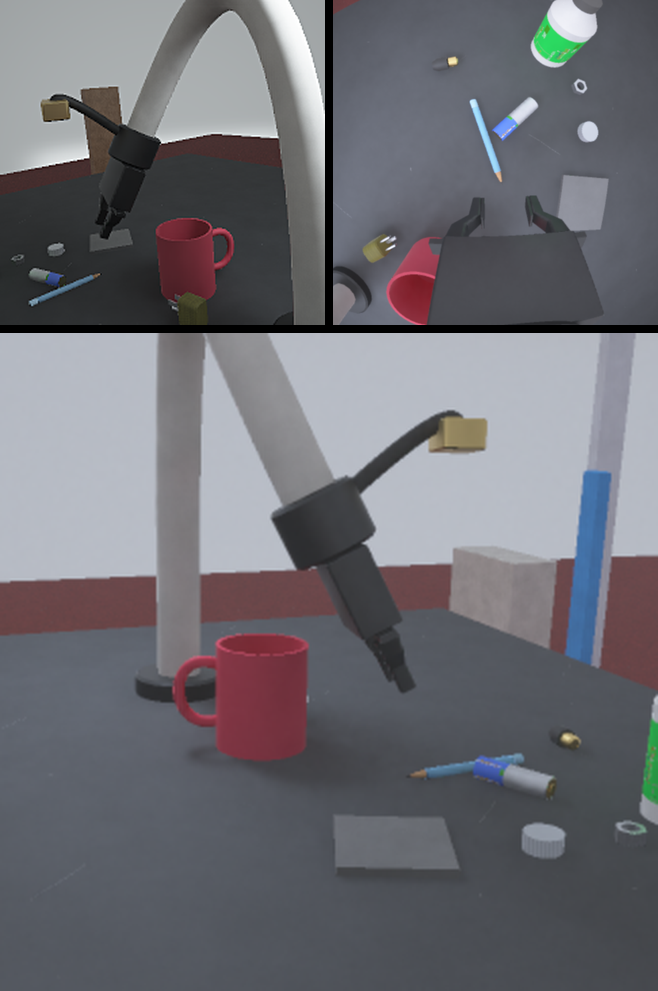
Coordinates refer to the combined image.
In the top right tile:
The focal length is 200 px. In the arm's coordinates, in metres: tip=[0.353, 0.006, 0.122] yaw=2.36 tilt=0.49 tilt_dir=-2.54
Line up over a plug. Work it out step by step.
Plug: pixel (444, 63)
Spot straight below the gripper: (495, 188)
Offset right in the image ≈ -0.062 m
Offset up in the image ≈ 0.164 m
Image right, in the arm's axes = (cos(yaw), sin(yaw)) = (cos(2.36), sin(2.36)) = (-0.710, 0.704)
Image up, in the arm's axes = (-sin(yaw), cos(yaw)) = (-0.704, -0.710)
Move = offset right * image right + offset up * image up = -0.062 * (-0.710, 0.704) + 0.164 * (-0.704, -0.710) = (-0.071, -0.160) m
Target = tip + move = (0.353, 0.006) + (-0.071, -0.160) = (0.282, -0.154) m
Length of the move = sqrt((-0.071)^2 + (-0.160)^2) = 0.175 m
Already lined up (within 0.02 m)? 0.175 >= 0.02, so no
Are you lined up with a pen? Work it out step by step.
Pen: pixel (486, 139)
Spot straight below the gripper: (495, 188)
Offset right in the image ≈ -0.010 m
Offset up in the image ≈ 0.064 m
Image right, in the arm's axes = (cos(yaw), sin(yaw)) = (cos(2.36), sin(2.36)) = (-0.710, 0.704)
Image up, in the arm's axes = (-sin(yaw), cos(yaw)) = (-0.704, -0.710)
Move = offset right * image right + offset up * image up = -0.010 * (-0.710, 0.704) + 0.064 * (-0.704, -0.710) = (-0.038, -0.052) m
Target = tip + move = (0.353, 0.006) + (-0.038, -0.052) = (0.315, -0.046) m
Length of the move = sqrt((-0.038)^2 + (-0.052)^2) = 0.064 m
Lined up (within 0.02 m)? 0.064 >= 0.02, so no
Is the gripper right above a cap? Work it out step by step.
Cap: pixel (587, 132)
Spot straight below the gripper: (495, 188)
Offset right in the image ≈ 0.130 m
Offset up in the image ≈ 0.072 m
Image right, in the arm's axes = (cos(yaw), sin(yaw)) = (cos(2.36), sin(2.36)) = (-0.710, 0.704)
Image up, in the arm's axes = (-sin(yaw), cos(yaw)) = (-0.704, -0.710)
Move = offset right * image right + offset up * image up = 0.130 * (-0.710, 0.704) + 0.072 * (-0.704, -0.710) = (-0.143, 0.040) m
Target = tip + move = (0.353, 0.006) + (-0.143, 0.040) = (0.210, 0.046) m
Length of the move = sqrt((-0.143)^2 + 0.040^2) = 0.148 m
Lined up (within 0.02 m)? 0.148 >= 0.02, so no
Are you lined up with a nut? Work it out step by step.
Nut: pixel (576, 88)
Spot straight below the gripper: (495, 188)
Offset right in the image ≈ 0.120 m
Offset up in the image ≈ 0.135 m
Image right, in the arm's axes = (cos(yaw), sin(yaw)) = (cos(2.36), sin(2.36)) = (-0.710, 0.704)
Image up, in the arm's axes = (-sin(yaw), cos(yaw)) = (-0.704, -0.710)
Move = offset right * image right + offset up * image up = 0.120 * (-0.710, 0.704) + 0.135 * (-0.704, -0.710) = (-0.180, -0.011) m
Target = tip + move = (0.353, 0.006) + (-0.180, -0.011) = (0.173, -0.005) m
Length of the move = sqrt((-0.180)^2 + (-0.011)^2) = 0.180 m
Lined up (within 0.02 m)? 0.180 >= 0.02, so no
